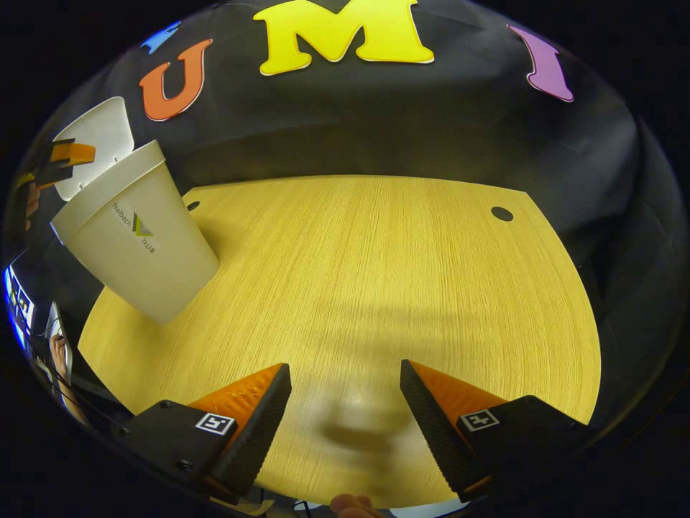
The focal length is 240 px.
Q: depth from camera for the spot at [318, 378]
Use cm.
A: 24.1 cm
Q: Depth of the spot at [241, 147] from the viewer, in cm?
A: 48.4 cm
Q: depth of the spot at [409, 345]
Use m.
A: 0.260 m
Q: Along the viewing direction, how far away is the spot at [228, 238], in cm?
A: 44.0 cm
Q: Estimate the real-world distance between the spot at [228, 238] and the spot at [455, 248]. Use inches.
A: 17.4 in
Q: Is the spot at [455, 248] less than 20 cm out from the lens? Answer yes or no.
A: no
